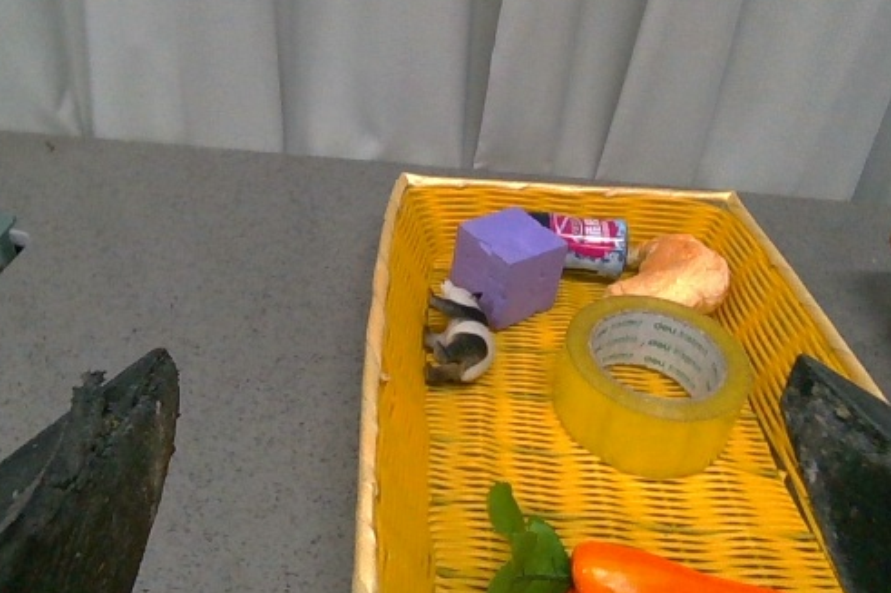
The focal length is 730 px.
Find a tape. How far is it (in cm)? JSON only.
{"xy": [648, 434], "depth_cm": 40.2}
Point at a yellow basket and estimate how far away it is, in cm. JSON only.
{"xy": [434, 447], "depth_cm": 42.9}
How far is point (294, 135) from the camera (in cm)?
75.7
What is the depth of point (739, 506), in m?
0.41
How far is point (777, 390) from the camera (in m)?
0.46
